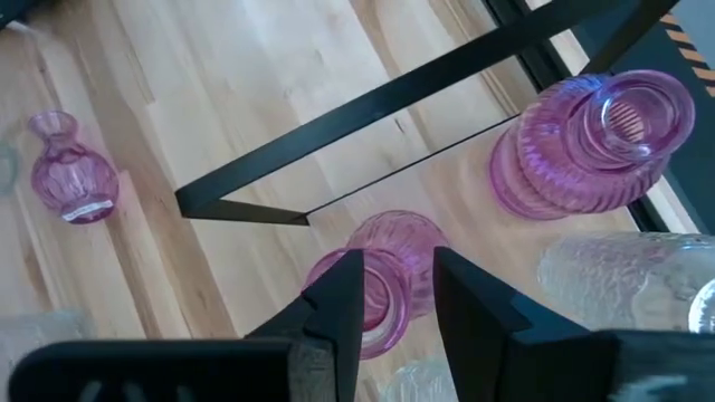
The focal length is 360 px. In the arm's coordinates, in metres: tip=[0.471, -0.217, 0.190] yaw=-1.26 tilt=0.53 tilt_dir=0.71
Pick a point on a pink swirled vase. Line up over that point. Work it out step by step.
Pink swirled vase: at (582, 152)
Where the gripper would land: (399, 262)
Offset right in the picture: about 0.065 m
Offset up in the picture: about 0.040 m
Picture right, in the arm's axes = (cos(yaw), sin(yaw)) = (cos(-1.26), sin(-1.26)) = (0.306, -0.952)
Picture up, in the arm's axes = (-sin(yaw), cos(yaw)) = (0.952, 0.306)
Move = offset right * picture right + offset up * picture up = 0.065 * (0.306, -0.952) + 0.040 * (0.952, 0.306) = (0.058, -0.050) m
New position = tip + move = (0.471, -0.217) + (0.058, -0.050) = (0.529, -0.267) m
Length of the move = sqrt(0.058^2 + (-0.050)^2) = 0.077 m
Lined up already (within 0.02 m)? 0.077 >= 0.02, so no
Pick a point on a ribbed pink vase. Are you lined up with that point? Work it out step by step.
Ribbed pink vase: at (75, 183)
Where the gripper would land: (399, 262)
Offset right in the picture: about -0.293 m
Offset up in the picture: about 0.055 m
Picture right, in the arm's axes = (cos(yaw), sin(yaw)) = (cos(-1.26), sin(-1.26)) = (0.306, -0.952)
Picture up, in the arm's axes = (-sin(yaw), cos(yaw)) = (0.952, 0.306)
Move = offset right * picture right + offset up * picture up = -0.293 * (0.306, -0.952) + 0.055 * (0.952, 0.306) = (-0.037, 0.296) m
New position = tip + move = (0.471, -0.217) + (-0.037, 0.296) = (0.434, 0.079) m
Length of the move = sqrt((-0.037)^2 + 0.296^2) = 0.298 m
Lined up (within 0.02 m)? 0.298 >= 0.02, so no
